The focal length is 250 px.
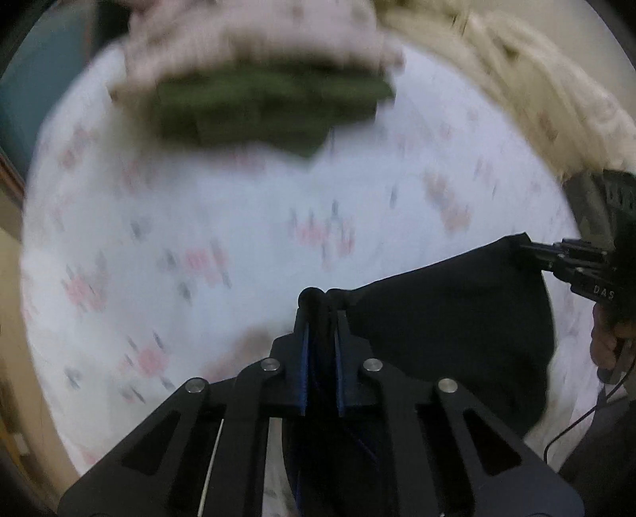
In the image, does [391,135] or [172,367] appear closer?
[172,367]

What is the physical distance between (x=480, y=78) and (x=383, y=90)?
1.616 ft

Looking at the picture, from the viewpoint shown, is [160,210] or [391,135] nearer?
[160,210]

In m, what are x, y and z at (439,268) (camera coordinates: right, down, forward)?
(0.092, 0.010, 0.172)

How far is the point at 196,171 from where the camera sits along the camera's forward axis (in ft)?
0.582

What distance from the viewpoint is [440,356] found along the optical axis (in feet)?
0.488

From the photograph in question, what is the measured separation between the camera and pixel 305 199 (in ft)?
0.625

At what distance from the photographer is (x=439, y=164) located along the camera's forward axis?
0.831ft

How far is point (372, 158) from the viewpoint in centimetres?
23.0

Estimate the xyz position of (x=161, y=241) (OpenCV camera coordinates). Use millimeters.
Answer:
(-114, -10, 148)

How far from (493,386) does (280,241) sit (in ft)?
0.699

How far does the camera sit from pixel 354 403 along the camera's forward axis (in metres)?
0.065

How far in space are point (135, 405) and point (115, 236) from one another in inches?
4.86

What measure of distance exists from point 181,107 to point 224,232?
10.7 centimetres

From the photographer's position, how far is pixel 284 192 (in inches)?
7.43

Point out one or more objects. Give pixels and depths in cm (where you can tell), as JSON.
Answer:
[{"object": "cream blanket", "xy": [537, 88]}, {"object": "white floral bedsheet", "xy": [239, 239], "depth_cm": 16.4}, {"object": "black pants", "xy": [457, 318], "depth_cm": 16.2}, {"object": "folded green garment", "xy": [270, 107], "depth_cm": 17.9}]

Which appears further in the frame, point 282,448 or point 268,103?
point 268,103

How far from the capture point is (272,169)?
0.640 feet
